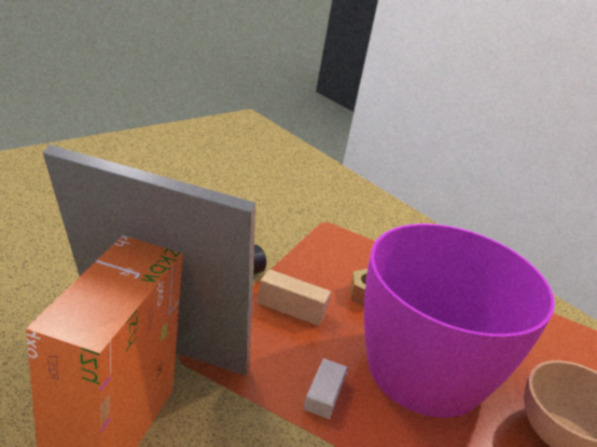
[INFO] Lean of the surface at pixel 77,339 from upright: 89°
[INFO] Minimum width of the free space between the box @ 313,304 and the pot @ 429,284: 4.3 cm
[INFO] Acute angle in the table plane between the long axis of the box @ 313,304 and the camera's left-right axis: 21°
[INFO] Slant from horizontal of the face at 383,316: 84°
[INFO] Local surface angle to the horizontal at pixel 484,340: 89°
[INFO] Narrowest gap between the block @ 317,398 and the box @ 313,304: 6.0 cm
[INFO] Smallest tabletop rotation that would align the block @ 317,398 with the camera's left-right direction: 71°
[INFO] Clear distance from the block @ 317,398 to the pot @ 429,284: 2.0 cm
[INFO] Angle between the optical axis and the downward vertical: 59°
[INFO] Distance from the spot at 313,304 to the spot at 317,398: 11.0 cm
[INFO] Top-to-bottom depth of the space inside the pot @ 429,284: 10.9 cm
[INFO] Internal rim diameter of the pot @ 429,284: 14.5 cm
